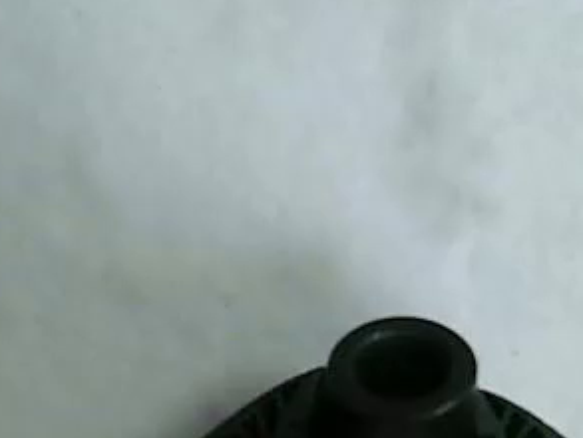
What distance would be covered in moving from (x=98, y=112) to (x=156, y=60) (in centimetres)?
1.1

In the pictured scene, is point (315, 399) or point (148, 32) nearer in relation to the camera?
point (315, 399)

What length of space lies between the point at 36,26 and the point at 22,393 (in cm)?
5.3

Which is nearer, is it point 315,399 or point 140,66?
point 315,399

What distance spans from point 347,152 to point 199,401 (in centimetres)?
4.3

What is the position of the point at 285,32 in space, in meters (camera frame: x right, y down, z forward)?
(-0.001, -0.028, 0.142)

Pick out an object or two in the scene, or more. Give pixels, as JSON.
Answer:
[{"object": "black sleeve", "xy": [400, 401]}]

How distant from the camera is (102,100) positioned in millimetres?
139

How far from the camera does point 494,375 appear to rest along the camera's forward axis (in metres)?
0.136

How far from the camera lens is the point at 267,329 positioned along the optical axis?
13.6 cm

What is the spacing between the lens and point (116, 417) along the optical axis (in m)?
0.133

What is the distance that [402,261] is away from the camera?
0.138 m

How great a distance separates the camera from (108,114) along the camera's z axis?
13.9cm

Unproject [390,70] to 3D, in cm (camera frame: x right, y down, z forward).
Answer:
(1.6, -2.3, 14.2)

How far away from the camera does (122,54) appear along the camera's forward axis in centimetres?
14.0

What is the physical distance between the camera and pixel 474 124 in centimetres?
14.1

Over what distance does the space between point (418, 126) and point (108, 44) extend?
0.047 metres

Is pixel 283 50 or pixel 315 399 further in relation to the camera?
pixel 283 50
